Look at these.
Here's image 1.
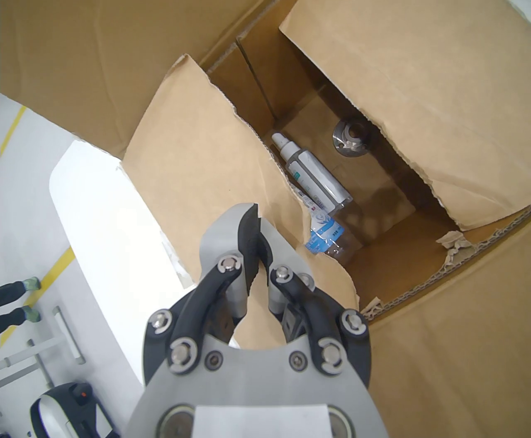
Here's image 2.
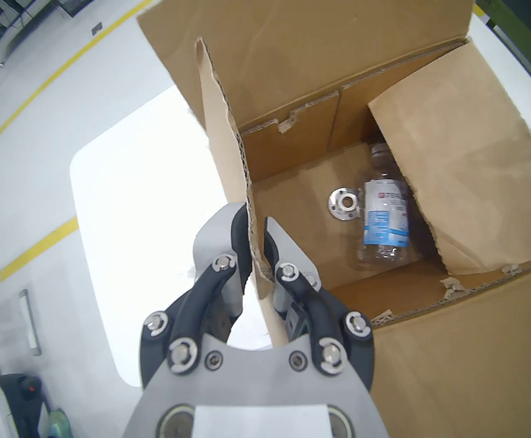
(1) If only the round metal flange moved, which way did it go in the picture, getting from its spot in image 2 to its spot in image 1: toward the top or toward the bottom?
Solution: Toward the top.
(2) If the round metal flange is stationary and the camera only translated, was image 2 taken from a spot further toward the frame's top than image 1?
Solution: Yes.
